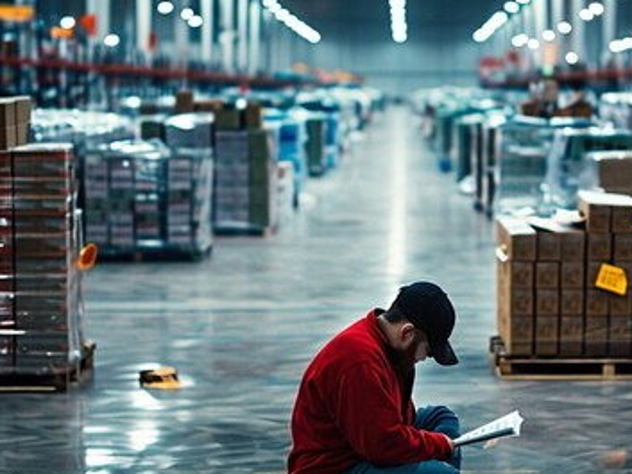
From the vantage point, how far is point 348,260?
785 inches

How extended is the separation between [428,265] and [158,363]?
6.96 metres

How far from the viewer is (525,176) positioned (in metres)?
22.4

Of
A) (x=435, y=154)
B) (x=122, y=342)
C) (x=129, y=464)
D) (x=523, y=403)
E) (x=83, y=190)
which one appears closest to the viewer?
(x=129, y=464)

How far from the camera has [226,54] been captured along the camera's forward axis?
60.1 metres

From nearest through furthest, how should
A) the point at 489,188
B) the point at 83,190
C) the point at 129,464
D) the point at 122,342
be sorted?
1. the point at 129,464
2. the point at 122,342
3. the point at 83,190
4. the point at 489,188

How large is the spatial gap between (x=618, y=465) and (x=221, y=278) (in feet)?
31.0

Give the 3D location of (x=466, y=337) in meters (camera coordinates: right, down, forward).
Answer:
(1.13, 0.76, 13.82)

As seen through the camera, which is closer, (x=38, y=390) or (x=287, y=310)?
(x=38, y=390)

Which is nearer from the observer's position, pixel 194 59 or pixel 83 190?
pixel 83 190

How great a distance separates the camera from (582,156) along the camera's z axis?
2007 cm

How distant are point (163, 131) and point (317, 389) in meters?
14.6

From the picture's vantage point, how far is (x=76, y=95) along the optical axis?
119 feet

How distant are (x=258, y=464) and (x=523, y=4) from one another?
224 feet

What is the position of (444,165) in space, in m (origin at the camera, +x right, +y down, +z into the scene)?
(2.81, -1.56, 40.05)

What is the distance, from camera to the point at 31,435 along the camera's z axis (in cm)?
1006

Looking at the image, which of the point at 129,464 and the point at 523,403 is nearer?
the point at 129,464

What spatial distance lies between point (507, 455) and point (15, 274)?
11.6 feet

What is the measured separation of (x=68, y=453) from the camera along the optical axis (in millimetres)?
9562

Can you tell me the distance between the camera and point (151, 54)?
1648 inches

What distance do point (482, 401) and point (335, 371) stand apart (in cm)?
411

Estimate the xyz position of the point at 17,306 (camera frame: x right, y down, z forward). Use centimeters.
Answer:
(-183, 43, 1139)

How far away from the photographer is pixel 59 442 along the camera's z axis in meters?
9.86
